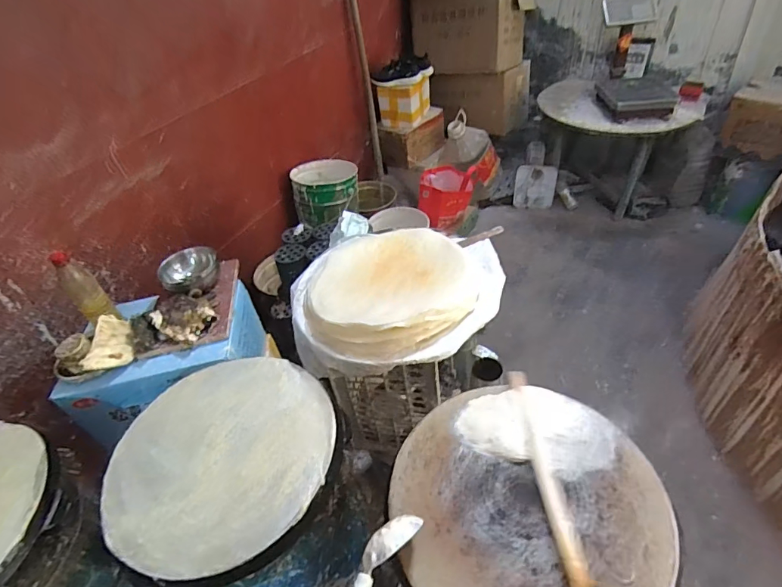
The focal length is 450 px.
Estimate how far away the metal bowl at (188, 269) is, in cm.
110.4
